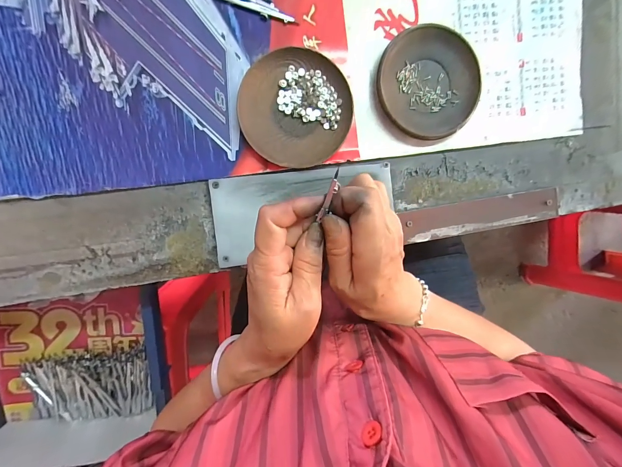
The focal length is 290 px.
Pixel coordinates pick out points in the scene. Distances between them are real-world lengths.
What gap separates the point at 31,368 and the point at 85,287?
29.8 cm

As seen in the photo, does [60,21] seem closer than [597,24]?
Yes

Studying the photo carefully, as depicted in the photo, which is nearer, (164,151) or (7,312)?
(164,151)

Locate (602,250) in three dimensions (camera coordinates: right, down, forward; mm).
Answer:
(1158, 70, 1169)

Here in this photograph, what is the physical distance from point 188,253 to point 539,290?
1.386 meters

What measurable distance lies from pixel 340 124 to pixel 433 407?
0.262 m

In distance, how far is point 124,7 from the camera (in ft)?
0.940

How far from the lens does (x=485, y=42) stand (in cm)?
33.3

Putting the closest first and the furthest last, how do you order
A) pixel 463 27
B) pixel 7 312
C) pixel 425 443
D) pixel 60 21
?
pixel 425 443
pixel 60 21
pixel 463 27
pixel 7 312

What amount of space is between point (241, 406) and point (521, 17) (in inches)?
19.23

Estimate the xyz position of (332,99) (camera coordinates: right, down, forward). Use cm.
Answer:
(2.3, -14.0, 30.7)

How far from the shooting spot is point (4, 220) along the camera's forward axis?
29.5cm

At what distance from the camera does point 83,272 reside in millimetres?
308

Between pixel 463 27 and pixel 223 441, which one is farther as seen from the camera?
pixel 463 27

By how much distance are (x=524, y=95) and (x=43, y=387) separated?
2.614ft

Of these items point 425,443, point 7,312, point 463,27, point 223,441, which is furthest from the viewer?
point 7,312

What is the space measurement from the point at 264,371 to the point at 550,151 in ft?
1.343

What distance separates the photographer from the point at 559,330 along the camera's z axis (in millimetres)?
1207

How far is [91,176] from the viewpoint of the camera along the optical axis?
29.7cm

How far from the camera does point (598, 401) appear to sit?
0.582ft

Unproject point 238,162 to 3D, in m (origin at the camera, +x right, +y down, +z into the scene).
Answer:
(-0.077, -0.076, 0.313)

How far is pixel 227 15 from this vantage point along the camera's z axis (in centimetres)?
29.8

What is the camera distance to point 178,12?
0.960ft
